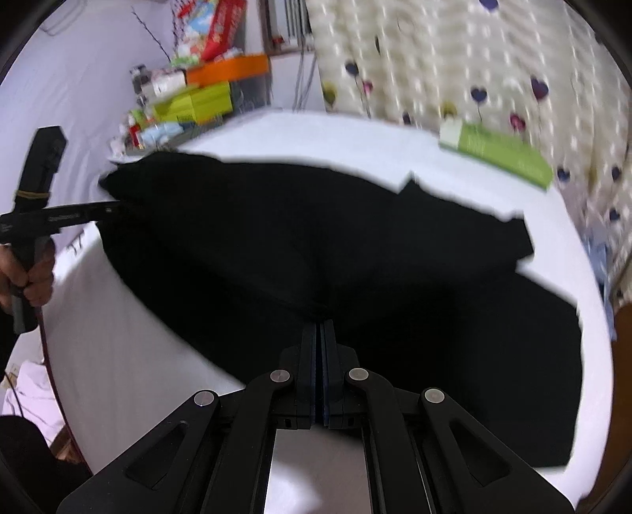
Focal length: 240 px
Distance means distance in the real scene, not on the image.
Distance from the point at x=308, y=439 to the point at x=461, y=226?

225 mm

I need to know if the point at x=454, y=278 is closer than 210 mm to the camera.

yes

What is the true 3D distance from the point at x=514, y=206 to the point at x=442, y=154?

160 mm

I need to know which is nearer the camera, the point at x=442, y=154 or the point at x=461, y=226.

the point at x=461, y=226

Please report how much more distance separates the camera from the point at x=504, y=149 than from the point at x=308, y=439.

187 mm

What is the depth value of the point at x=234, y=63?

509 mm

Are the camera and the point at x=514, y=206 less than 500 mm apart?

yes

